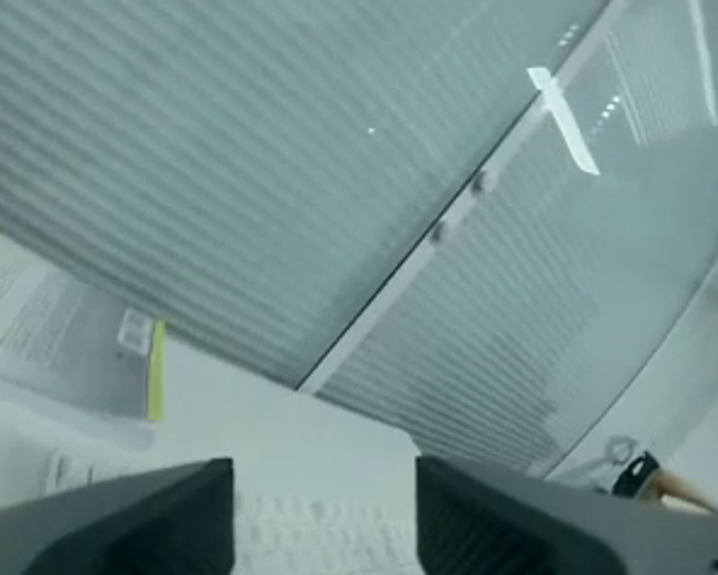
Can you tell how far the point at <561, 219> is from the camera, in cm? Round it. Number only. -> 59
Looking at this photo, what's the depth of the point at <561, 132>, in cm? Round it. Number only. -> 52
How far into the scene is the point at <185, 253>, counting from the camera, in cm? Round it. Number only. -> 40
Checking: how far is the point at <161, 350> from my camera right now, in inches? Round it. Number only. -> 13
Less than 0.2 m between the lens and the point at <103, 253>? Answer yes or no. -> no
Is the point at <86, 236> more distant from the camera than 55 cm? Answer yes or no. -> no
